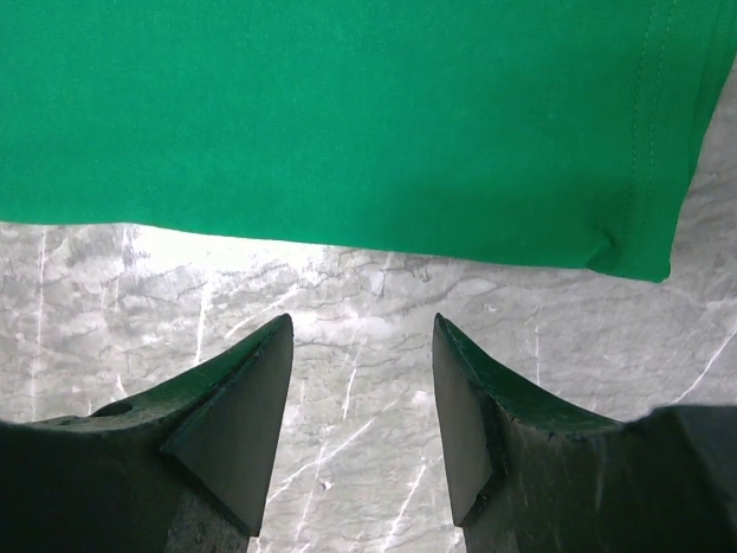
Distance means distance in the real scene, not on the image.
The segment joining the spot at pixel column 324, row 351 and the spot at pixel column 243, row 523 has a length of 124 mm.
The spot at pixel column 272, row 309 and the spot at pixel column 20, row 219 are 115 mm apart.
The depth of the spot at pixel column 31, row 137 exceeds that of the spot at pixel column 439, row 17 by 28 mm.
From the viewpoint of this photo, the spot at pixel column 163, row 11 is 166 mm away.
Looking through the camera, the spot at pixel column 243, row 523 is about 98 mm away.
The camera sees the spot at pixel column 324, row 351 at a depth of 221 mm.
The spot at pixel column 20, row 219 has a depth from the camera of 202 mm.
